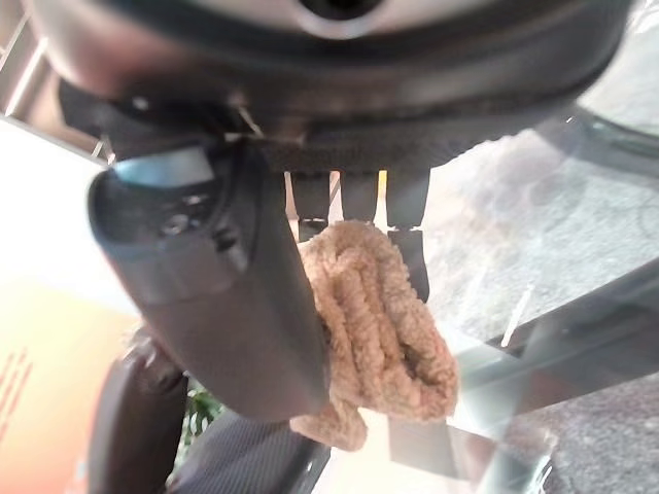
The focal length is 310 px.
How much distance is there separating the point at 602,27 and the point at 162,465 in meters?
0.20

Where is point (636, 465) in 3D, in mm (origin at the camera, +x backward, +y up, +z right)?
(-161, -113, 167)

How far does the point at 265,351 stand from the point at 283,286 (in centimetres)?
1.5

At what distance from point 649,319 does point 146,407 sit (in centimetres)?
27.2

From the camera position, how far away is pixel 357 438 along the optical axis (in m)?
0.10

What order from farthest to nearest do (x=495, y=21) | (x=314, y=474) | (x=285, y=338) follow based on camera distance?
(x=314, y=474) > (x=285, y=338) > (x=495, y=21)

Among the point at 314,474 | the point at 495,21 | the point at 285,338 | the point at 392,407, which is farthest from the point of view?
the point at 314,474

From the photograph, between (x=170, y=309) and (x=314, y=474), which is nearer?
(x=170, y=309)

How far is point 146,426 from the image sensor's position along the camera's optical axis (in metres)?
0.14

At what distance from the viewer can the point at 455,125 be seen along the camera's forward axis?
2.11 inches

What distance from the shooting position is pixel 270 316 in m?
0.06

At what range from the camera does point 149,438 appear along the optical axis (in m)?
0.14

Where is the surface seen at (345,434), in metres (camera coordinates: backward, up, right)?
(-0.097, -0.056, 0.005)

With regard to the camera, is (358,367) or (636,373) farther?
(636,373)

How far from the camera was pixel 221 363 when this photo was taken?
2.58 inches

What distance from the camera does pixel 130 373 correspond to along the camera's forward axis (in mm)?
135

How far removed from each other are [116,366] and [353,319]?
0.397 ft

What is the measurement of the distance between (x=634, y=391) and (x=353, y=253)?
0.20m

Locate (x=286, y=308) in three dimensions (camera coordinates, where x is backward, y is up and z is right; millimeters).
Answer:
(-64, -10, -9)

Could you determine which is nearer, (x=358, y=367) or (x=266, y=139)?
(x=266, y=139)

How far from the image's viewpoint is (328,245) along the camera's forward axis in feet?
0.35

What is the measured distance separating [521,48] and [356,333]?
69 mm

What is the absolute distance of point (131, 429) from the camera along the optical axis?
135 mm
